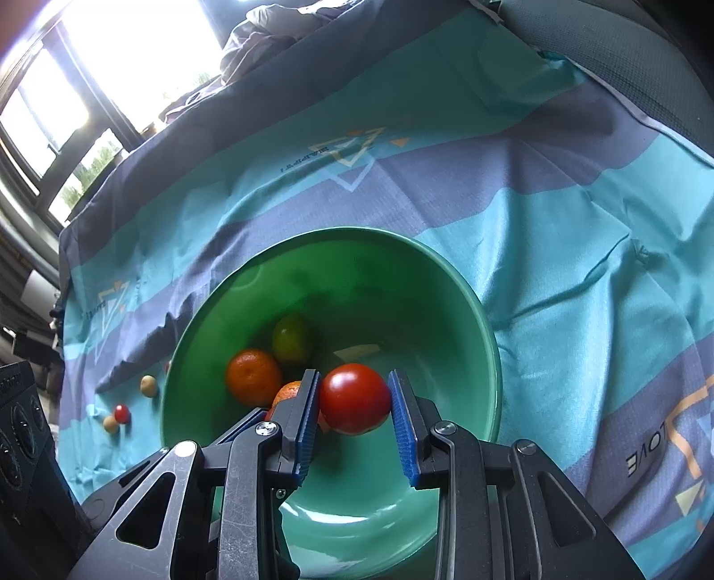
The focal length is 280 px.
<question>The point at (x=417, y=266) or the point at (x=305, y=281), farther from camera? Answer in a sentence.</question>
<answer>The point at (x=305, y=281), it's more distant.</answer>
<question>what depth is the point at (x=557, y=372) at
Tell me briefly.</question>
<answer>Depth: 15.2 centimetres.</answer>
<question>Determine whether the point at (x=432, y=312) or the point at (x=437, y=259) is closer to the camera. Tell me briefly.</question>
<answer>Closer: the point at (x=437, y=259)</answer>
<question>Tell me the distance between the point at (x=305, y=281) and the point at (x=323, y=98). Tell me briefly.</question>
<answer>About 43.3 centimetres.</answer>
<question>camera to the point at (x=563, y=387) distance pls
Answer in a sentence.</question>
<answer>The point at (x=563, y=387) sits about 14.4 centimetres away.</answer>
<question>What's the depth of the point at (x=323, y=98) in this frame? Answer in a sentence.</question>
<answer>The depth is 41.9 centimetres.</answer>
